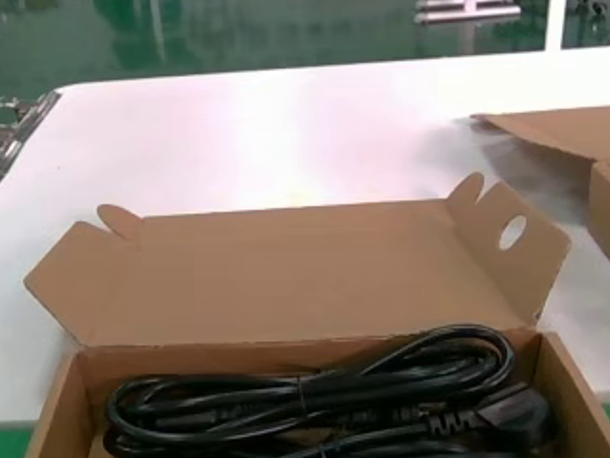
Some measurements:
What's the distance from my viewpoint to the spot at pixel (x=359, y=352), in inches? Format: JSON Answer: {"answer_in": 14.9}
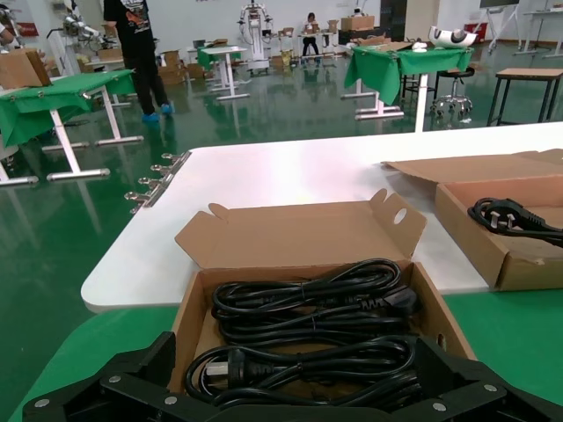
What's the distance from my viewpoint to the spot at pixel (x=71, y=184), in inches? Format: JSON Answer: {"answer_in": 106.1}
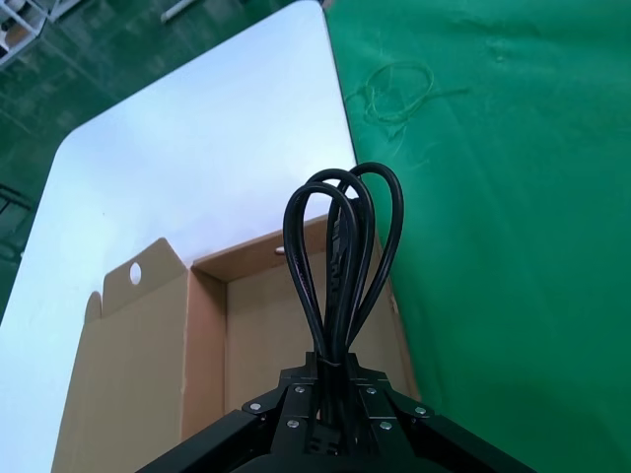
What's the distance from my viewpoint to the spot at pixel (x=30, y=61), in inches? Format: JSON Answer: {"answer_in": 118.5}
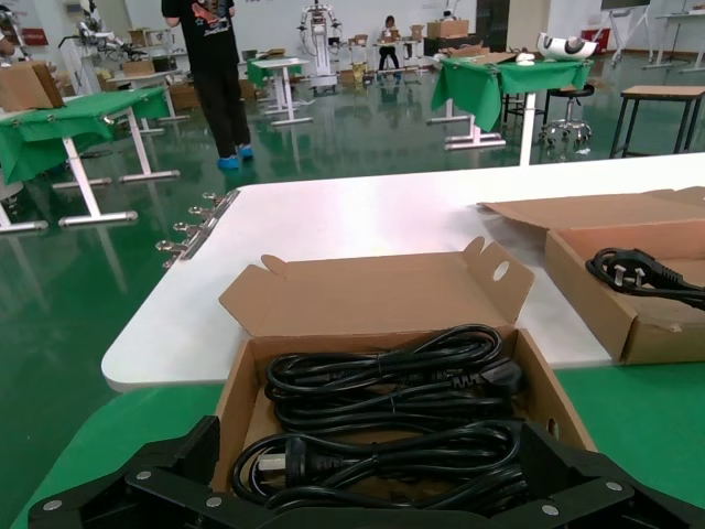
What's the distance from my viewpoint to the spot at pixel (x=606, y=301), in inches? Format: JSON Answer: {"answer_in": 14.6}
